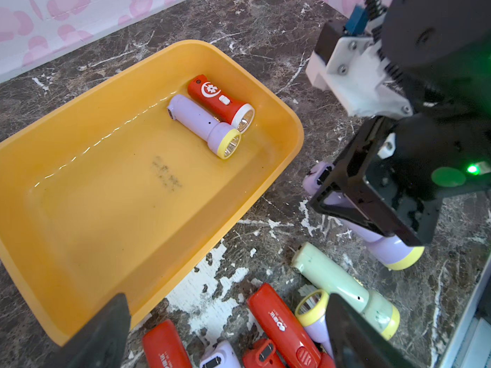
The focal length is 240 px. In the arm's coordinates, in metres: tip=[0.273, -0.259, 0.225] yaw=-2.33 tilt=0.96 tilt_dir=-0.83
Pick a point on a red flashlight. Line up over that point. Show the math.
Red flashlight: at (217, 102)
Going straight down, the gripper lands at: (209, 305)
Offset right in the image ~ 0.003 m
Offset up in the image ~ 0.260 m
Image right, in the arm's axes = (cos(yaw), sin(yaw)) = (cos(-2.33), sin(-2.33)) = (-0.688, -0.725)
Image up, in the arm's axes = (-sin(yaw), cos(yaw)) = (0.725, -0.688)
Move = offset right * image right + offset up * image up = 0.003 * (-0.688, -0.725) + 0.260 * (0.725, -0.688) = (0.186, -0.181) m
Goal = tip + move = (0.273, -0.259) + (0.186, -0.181) = (0.459, -0.440) m
Length of the move = sqrt(0.186**2 + (-0.181)**2) = 0.260 m
Lined up before the move (within 0.02 m)? 0.260 >= 0.02, so no
